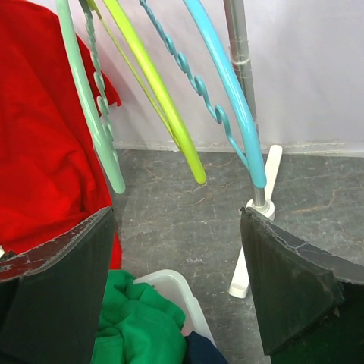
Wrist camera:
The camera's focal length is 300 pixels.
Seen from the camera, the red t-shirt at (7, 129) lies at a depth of 48.9 cm.
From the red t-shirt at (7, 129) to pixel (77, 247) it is 48.3 cm.
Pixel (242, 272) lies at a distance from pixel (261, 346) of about 12.0 cm.
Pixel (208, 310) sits 51.6 cm from the camera.
